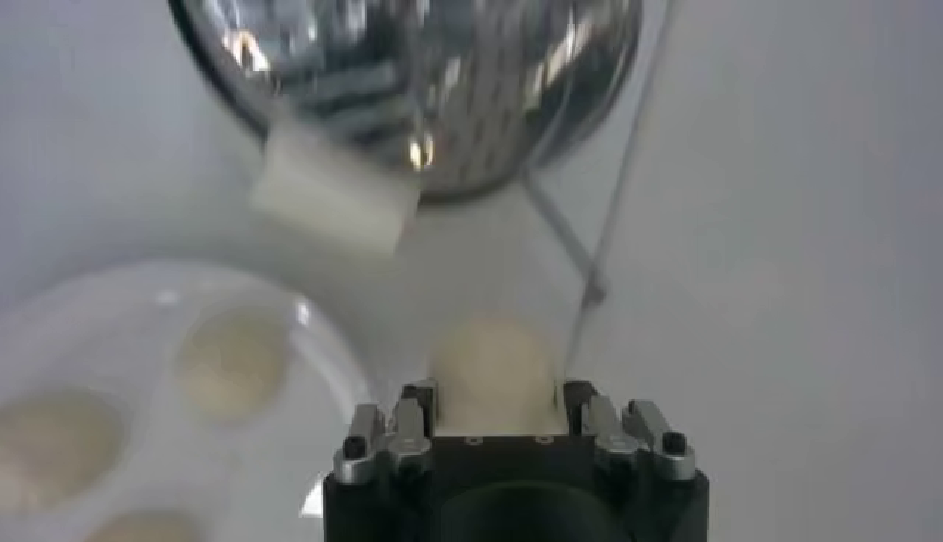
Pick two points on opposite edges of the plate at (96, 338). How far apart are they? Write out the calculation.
Real size ~ 19.9 cm
Edge pixels: (186, 262), (186, 510)
Size in pixels = 510 - 262 = 248 px
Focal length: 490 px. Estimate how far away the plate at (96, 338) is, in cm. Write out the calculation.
Depth = focal length * real size / size in pixels = 490 * 19.9 / 248 = 39.3 cm
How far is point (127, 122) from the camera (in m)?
0.39
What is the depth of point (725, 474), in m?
0.59
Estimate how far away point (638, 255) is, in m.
0.57
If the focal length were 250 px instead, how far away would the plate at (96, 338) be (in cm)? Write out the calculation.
Depth = focal length * real size / size in pixels = 250 * 19.9 / 248 = 20.1 cm
